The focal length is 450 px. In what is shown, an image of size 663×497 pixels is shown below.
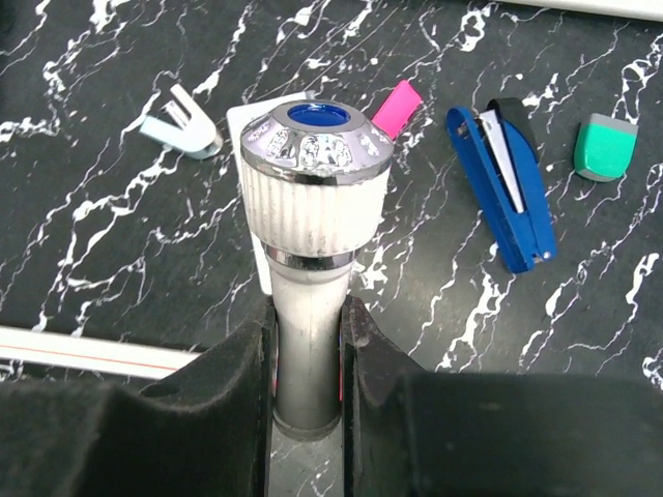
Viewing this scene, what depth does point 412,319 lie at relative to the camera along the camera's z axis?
1.286 ft

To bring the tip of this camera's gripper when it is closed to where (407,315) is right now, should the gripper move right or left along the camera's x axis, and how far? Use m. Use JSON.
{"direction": "right", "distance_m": 0.073}

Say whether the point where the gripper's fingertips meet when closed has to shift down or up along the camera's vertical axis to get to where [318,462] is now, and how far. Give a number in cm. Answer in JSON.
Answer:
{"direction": "down", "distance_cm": 16.3}

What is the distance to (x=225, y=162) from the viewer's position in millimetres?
407

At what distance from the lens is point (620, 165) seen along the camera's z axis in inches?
15.16

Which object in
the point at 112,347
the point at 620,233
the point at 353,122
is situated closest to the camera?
the point at 353,122

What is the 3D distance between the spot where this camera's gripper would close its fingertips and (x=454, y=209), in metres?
0.284

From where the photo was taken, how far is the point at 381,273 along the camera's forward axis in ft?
1.300

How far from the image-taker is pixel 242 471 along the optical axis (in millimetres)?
85

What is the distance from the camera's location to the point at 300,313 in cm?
12.2

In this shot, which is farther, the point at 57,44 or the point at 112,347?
the point at 57,44

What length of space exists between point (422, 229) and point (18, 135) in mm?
379

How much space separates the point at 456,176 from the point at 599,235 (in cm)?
13.9

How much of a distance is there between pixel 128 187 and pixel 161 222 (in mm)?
44

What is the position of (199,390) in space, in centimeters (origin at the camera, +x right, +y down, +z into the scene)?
(-2.2, 2.3, 7.3)

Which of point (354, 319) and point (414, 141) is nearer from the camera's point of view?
point (354, 319)

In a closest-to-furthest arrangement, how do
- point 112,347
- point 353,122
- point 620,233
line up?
1. point 353,122
2. point 112,347
3. point 620,233

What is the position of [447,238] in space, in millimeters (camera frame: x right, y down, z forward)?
(103, -9, 399)

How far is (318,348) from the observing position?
4.92 inches

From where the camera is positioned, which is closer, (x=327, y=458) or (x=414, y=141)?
(x=327, y=458)

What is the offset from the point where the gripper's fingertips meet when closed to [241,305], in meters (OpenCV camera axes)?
(-0.072, 0.031, 0.245)

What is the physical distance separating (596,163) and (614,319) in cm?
13.8

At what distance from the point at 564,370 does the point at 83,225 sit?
1.457ft

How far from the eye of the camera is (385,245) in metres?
0.399

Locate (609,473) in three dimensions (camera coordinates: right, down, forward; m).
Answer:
(0.019, 0.015, 0.030)

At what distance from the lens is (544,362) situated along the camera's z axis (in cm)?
38.7

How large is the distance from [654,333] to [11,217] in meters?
0.582
